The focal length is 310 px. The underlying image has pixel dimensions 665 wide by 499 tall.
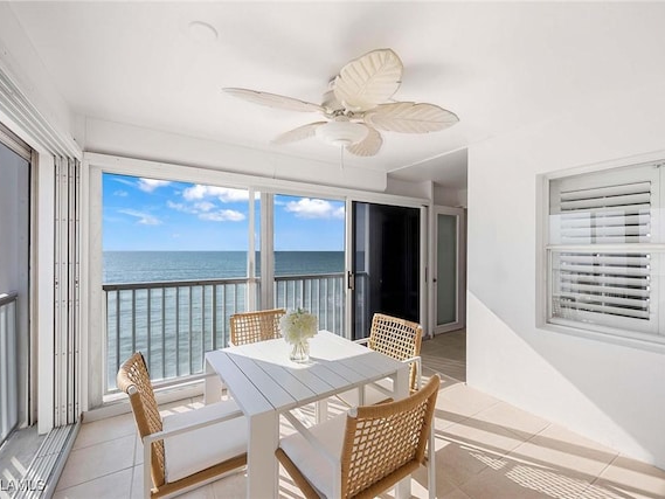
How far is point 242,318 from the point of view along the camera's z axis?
8.19 ft

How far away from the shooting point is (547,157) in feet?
8.08

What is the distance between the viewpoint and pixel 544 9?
51.8 inches

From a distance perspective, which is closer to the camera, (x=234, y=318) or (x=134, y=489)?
(x=134, y=489)

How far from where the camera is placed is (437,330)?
4866 mm

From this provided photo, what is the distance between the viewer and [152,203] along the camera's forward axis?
8.33 metres

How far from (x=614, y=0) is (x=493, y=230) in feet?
6.16

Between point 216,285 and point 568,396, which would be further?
point 216,285

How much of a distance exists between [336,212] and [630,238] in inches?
107

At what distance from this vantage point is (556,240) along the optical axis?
256 cm

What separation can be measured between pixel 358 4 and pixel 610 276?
2552 millimetres

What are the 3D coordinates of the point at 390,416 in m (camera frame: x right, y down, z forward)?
(0.21, 0.59, 1.09)

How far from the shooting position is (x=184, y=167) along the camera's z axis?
9.30 feet

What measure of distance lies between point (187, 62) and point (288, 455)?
2.10m

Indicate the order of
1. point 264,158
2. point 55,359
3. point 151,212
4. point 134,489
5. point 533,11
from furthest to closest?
1. point 151,212
2. point 264,158
3. point 55,359
4. point 134,489
5. point 533,11

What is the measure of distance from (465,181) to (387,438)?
4.39 metres

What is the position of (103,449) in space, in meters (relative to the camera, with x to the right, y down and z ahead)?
(-1.59, 1.39, 2.16)

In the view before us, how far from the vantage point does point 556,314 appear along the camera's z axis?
2589 mm

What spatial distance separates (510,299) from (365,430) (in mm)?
2247

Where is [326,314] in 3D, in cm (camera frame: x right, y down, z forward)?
(-8, 94, 439)

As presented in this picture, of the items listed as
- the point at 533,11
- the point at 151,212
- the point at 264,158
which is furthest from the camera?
the point at 151,212

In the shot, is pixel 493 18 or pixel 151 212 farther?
pixel 151 212

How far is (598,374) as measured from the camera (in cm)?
219
